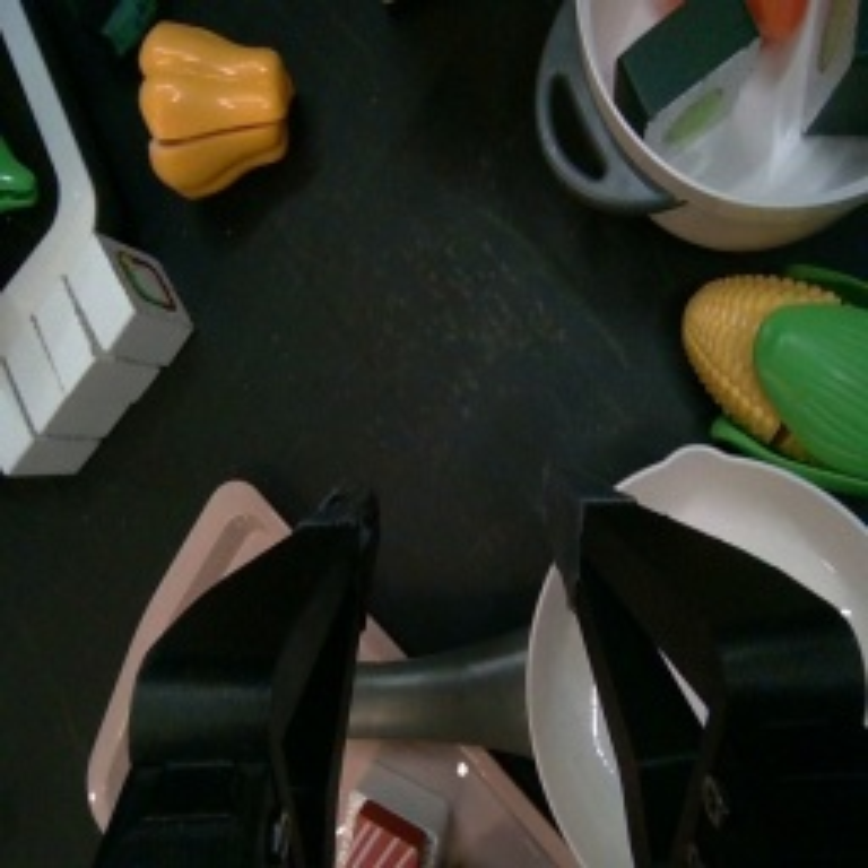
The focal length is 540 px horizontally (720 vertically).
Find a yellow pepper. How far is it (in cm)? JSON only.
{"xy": [211, 110], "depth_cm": 22.8}
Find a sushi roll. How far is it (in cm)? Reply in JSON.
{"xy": [140, 296], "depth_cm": 24.5}
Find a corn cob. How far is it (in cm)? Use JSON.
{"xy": [774, 340], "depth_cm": 15.2}
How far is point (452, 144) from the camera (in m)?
0.228
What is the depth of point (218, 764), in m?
0.073
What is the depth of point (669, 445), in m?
0.198
